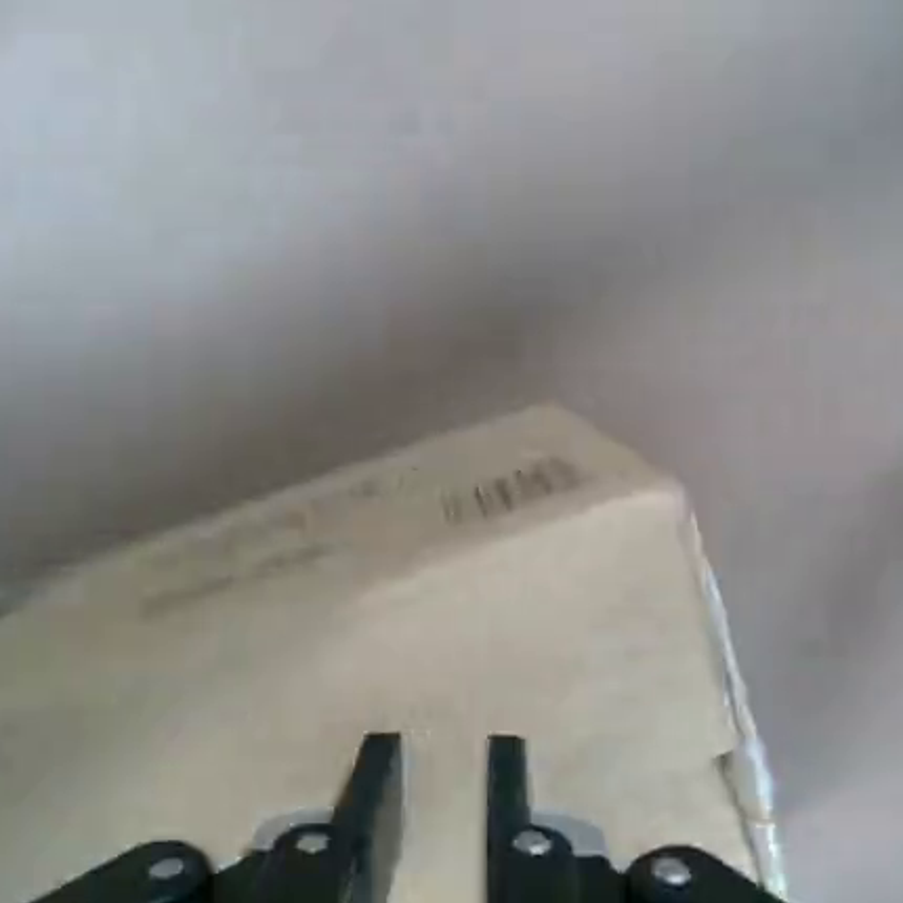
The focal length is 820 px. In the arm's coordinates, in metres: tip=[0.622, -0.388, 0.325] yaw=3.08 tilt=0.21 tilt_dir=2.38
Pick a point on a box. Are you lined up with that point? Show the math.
Box: at (446, 610)
Spot straight below the gripper: (411, 561)
Offset right in the picture ≈ 0.011 m
Offset up in the picture ≈ -0.014 m
Picture right, in the arm's axes = (cos(yaw), sin(yaw)) = (cos(3.08), sin(3.08)) = (-0.998, 0.062)
Picture up, in the arm's axes = (-sin(yaw), cos(yaw)) = (-0.062, -0.998)
Move = offset right × picture right + offset up × picture up = 0.011 × (-0.998, 0.062) + (-0.014) × (-0.062, -0.998) = (-0.010, 0.015) m
Goal = tip + move = (0.622, -0.388) + (-0.010, 0.015) = (0.612, -0.373) m
Distance to move = √((-0.010)² + 0.015²) = 0.018 m
Lined up (within 0.02 m)? 0.018 < 0.02, so yes
